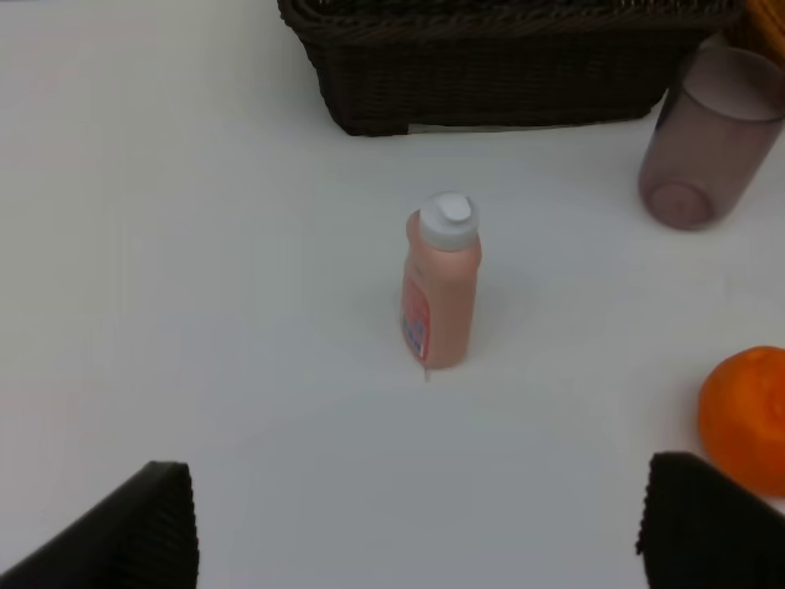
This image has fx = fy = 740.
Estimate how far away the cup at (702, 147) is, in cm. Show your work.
Physical size ~ 11.3 cm
Edges: (658, 220), (760, 55)
Size in pixels = sqrt((760 - 658)**2 + (220 - 55)**2) = 194 px
Depth = focal length * physical size / size in pixels = 740 * 11.3 / 194 = 43.1 cm
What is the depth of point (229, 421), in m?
0.403
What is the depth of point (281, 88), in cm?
55.5
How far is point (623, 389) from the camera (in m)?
0.416
